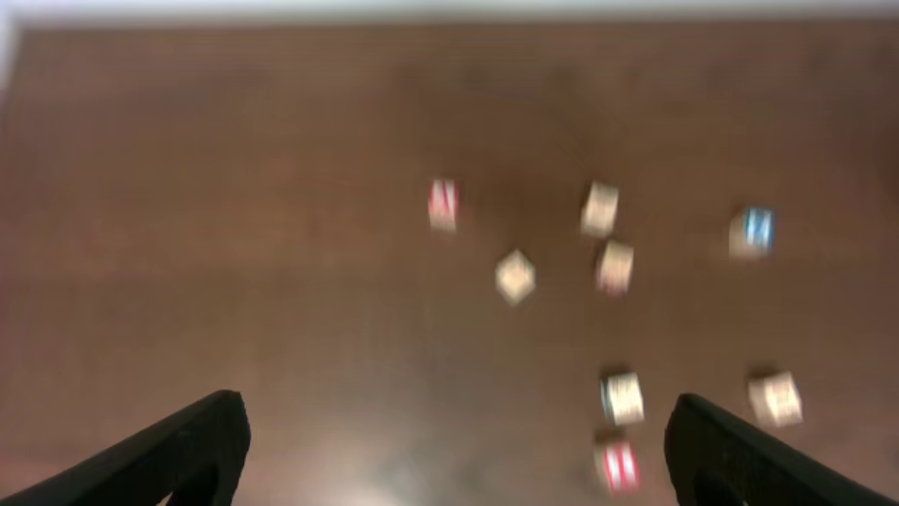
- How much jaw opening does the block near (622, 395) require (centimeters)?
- 3.7cm
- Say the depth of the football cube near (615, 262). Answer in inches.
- 19.8in
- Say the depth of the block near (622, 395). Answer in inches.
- 17.7in
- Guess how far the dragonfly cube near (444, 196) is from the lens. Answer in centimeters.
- 50.8cm
